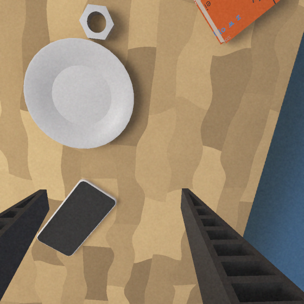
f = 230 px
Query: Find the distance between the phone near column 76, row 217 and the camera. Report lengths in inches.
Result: 16.4 inches
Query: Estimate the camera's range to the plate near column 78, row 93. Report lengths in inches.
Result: 13.7 inches
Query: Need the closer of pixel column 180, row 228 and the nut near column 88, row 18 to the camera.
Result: the nut near column 88, row 18
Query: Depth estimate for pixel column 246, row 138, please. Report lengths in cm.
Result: 38.7 centimetres
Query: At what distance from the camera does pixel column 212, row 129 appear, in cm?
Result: 37.9 centimetres
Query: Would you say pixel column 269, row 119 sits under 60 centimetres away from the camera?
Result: yes
